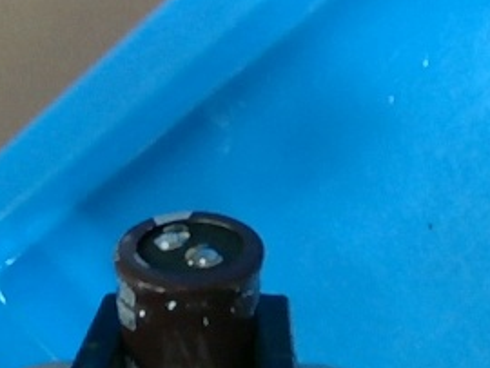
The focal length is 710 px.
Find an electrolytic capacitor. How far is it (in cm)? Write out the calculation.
Pixel: (189, 350)
Edge pixels: (129, 367), (256, 367)
Apparent size = 256 - 129 = 127 px
Real size: about 2.4 cm
Depth = focal length * real size / apparent size = 710 * 2.4 / 127 = 13.4 cm
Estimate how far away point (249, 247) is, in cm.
13.5
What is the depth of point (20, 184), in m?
0.17
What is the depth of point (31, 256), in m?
0.21
